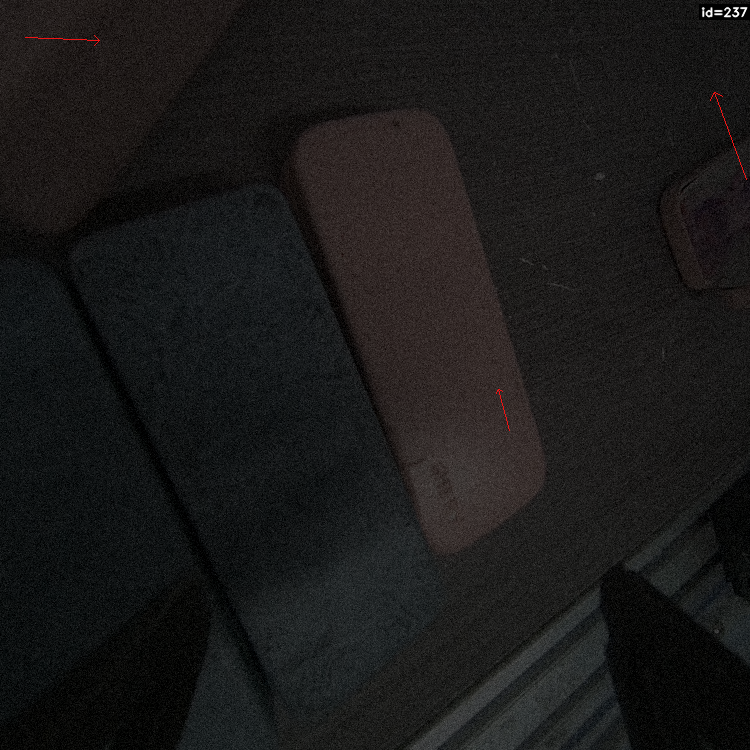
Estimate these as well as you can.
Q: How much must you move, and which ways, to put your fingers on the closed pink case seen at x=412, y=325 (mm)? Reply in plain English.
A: 6 mm to the right, 29 mm up and 84 mm forward, gripper frame.
